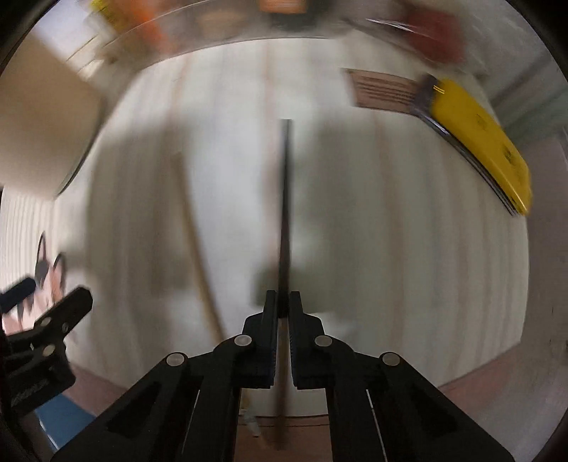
Locate a dark chopstick with one point. If something is missing from the image, reply 'skip'.
Answer: <284, 213>
The striped cream mat @ <390, 248> is how far from the camera? Roughly is fine. Don't use digits. If something is missing from the image, reply 'skip'.
Answer: Twelve centimetres.
From where the camera is, is the pale wooden chopstick @ <199, 248> the more distant one compared to the spot at pixel <411, 401>? (yes/no)
If something is missing from the image, reply 'skip'.
Answer: Yes.
